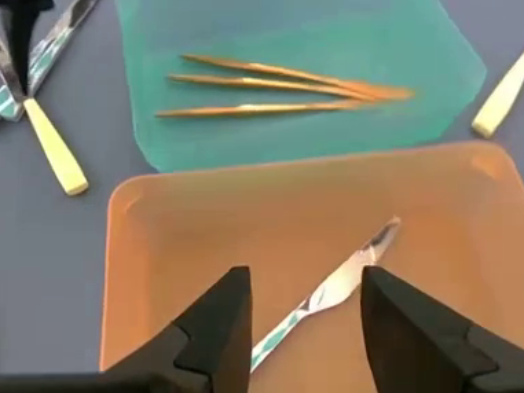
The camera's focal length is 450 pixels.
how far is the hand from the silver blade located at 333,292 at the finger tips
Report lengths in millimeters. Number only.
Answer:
201
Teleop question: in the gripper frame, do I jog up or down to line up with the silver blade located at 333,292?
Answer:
down
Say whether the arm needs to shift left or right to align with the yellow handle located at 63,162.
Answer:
left
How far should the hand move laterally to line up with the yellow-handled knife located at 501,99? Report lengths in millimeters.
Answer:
196 right
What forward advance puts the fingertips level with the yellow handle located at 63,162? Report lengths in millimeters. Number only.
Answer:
256
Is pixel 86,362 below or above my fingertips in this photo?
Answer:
below
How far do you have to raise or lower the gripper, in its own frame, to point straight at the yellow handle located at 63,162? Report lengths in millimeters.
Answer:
25 down
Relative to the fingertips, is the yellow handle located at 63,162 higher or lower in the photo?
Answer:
higher
